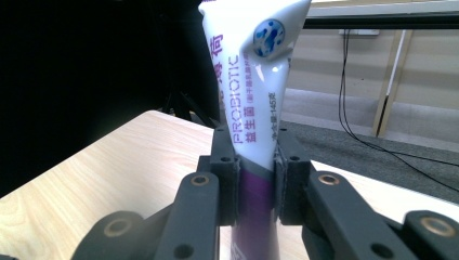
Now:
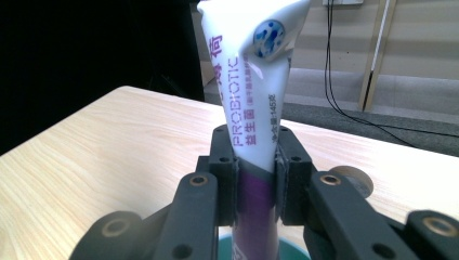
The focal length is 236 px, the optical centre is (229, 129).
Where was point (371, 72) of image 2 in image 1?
[386, 98]
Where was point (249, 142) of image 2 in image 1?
moved
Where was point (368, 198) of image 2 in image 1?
hidden
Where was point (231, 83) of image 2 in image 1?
moved
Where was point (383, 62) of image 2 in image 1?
[398, 90]
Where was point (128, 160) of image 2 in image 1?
[157, 186]
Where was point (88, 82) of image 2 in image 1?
[113, 98]
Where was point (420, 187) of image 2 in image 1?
hidden
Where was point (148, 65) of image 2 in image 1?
[169, 82]
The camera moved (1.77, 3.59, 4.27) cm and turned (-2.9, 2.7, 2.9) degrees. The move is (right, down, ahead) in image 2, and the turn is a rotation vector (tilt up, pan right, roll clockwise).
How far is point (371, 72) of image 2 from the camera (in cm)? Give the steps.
Match in image 1: (386, 98)
Lens distortion: small
Without the rotation = (386, 98) rotated by (2.9, -2.7, -2.9) degrees = (370, 79)
Parallax in y = 79 − 72 = 7 px, too small to triangulate
Depth ≈ 122.8 cm
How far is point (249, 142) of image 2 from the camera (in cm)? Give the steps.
Match in image 1: it moved, so can't triangulate
Depth ≈ 8.1 cm
